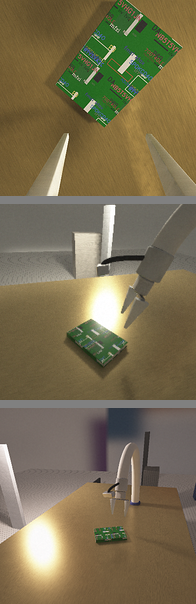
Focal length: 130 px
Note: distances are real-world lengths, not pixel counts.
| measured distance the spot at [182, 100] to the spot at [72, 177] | 28.2 cm |
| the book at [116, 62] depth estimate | 22.0 cm |
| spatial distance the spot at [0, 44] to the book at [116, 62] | 24.6 cm |
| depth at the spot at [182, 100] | 23.5 cm |
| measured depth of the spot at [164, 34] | 20.4 cm |
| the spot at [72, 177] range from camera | 29.6 cm |
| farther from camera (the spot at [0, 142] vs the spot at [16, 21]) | the spot at [0, 142] |
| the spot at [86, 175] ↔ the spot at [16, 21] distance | 35.8 cm |
